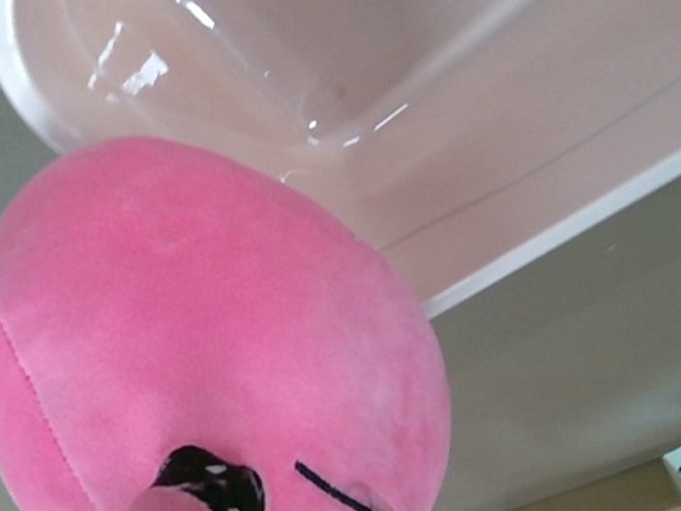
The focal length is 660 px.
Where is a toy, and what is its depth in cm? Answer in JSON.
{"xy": [168, 303], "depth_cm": 17.2}
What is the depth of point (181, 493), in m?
0.161
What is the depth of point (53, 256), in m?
0.174
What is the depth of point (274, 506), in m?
0.188
